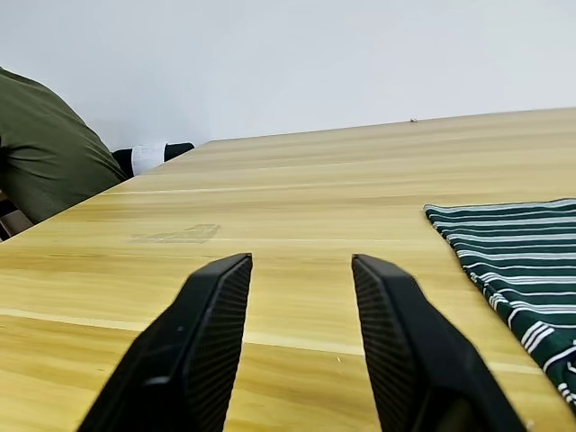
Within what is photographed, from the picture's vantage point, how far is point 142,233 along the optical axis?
1.360ft

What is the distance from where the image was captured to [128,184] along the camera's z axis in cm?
67.8

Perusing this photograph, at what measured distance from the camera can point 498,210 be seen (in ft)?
1.099

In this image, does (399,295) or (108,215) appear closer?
(399,295)

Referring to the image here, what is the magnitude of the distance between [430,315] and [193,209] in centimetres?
45.9

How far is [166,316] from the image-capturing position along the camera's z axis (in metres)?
0.063

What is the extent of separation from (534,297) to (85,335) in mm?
381

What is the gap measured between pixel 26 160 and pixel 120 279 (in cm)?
64.5

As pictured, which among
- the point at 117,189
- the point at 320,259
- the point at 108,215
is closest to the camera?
the point at 320,259

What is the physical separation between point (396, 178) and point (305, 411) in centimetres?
40.8

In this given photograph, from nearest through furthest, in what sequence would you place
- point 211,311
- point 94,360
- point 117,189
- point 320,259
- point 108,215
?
point 211,311 → point 94,360 → point 320,259 → point 108,215 → point 117,189

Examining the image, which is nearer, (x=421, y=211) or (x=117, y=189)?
(x=421, y=211)

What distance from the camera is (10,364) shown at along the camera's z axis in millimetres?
223

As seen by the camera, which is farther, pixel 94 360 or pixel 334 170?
pixel 334 170

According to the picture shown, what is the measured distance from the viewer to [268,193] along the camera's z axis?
1.616ft

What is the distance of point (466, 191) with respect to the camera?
1.308 ft

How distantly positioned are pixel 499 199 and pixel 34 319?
1.832ft

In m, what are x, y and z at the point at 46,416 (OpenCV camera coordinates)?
(-0.171, 0.127, 0.185)

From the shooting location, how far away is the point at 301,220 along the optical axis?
1.283 feet

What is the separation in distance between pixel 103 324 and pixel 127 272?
0.087m

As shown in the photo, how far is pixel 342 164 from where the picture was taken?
582mm

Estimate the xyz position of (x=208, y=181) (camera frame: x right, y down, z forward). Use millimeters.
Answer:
(-185, -115, 600)

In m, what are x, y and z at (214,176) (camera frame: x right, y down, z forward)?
(-0.177, -0.129, 0.622)
